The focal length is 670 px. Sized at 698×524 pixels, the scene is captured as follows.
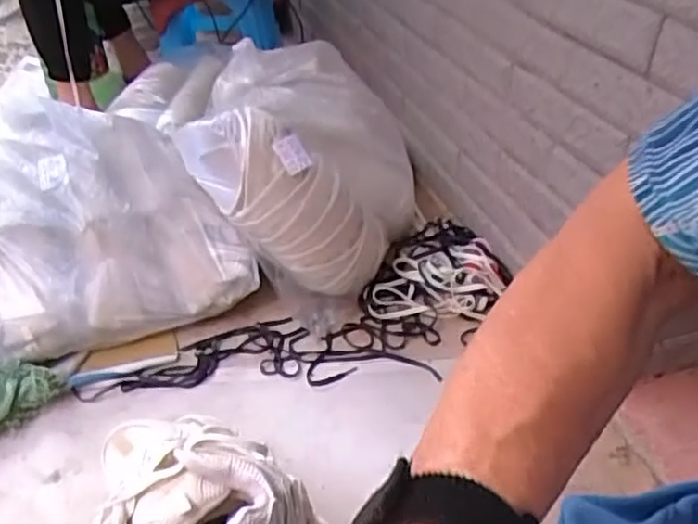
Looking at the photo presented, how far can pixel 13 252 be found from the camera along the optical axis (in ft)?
3.110

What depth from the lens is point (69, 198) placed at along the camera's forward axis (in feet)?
3.240

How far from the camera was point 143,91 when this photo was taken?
1358mm

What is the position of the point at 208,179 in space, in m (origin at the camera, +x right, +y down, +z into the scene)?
(-0.217, -0.127, 1.024)

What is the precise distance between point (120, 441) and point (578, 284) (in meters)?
0.474

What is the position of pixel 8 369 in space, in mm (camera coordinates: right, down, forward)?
(-477, 151, 921)

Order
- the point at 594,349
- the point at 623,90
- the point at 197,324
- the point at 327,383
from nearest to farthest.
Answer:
the point at 594,349, the point at 623,90, the point at 327,383, the point at 197,324

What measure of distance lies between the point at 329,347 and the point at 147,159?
416 millimetres

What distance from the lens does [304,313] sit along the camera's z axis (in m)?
1.037

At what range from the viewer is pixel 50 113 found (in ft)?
3.424

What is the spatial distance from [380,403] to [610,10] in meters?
0.557

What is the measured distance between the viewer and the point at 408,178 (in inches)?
46.00

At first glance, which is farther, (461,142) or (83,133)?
(461,142)

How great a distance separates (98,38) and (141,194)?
97.0cm

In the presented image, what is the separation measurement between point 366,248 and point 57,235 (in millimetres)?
460

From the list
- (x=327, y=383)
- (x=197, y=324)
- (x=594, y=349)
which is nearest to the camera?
(x=594, y=349)

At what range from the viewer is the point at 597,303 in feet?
0.841

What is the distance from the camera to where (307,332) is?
1025mm

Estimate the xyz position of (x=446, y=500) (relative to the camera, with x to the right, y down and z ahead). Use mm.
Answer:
(30, 74, 210)

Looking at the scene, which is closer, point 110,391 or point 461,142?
point 110,391

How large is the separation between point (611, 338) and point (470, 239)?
881 mm

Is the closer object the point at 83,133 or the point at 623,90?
the point at 623,90

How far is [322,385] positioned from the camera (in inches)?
37.15
